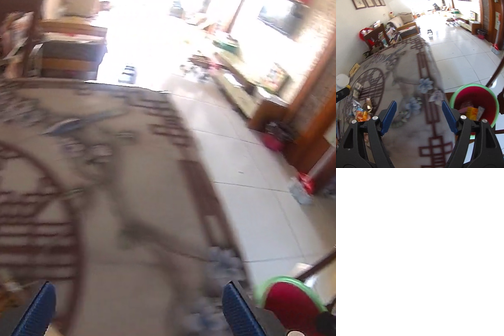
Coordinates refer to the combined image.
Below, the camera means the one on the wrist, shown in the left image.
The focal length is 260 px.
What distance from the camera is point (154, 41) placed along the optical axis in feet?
12.46

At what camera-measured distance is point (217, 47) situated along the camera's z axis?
339.2 cm

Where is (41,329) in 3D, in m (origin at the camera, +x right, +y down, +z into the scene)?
(-0.052, 0.065, 0.081)

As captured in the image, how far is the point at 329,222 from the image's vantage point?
1.99m

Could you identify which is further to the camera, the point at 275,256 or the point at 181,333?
the point at 275,256

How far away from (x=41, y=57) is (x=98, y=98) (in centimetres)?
165.6

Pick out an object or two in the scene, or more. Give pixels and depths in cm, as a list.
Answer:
- table (131, 229): 33.3 cm

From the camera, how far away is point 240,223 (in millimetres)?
1532

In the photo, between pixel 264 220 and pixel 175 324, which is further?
pixel 264 220

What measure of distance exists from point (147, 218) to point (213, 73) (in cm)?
325.3

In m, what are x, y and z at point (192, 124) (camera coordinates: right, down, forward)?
(0.213, -0.372, 2.202)

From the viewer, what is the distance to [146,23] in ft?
13.96

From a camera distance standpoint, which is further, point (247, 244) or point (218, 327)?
point (247, 244)

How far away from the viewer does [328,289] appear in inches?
56.10

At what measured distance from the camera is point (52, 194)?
33.0 cm

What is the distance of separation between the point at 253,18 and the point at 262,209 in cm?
284.9

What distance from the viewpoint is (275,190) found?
1951mm

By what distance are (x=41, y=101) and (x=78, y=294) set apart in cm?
40.6
